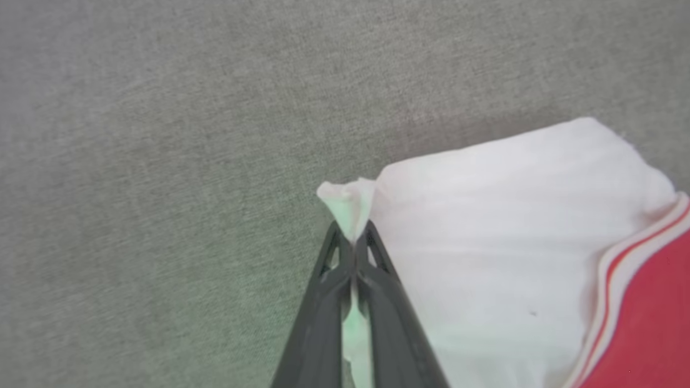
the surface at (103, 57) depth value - 13.9 centimeters.
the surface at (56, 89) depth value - 13.8 centimeters.
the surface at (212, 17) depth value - 14.2 centimeters.
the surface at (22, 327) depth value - 13.7 centimeters.
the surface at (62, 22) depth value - 14.0 centimeters.
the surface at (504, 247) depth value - 12.3 centimeters.
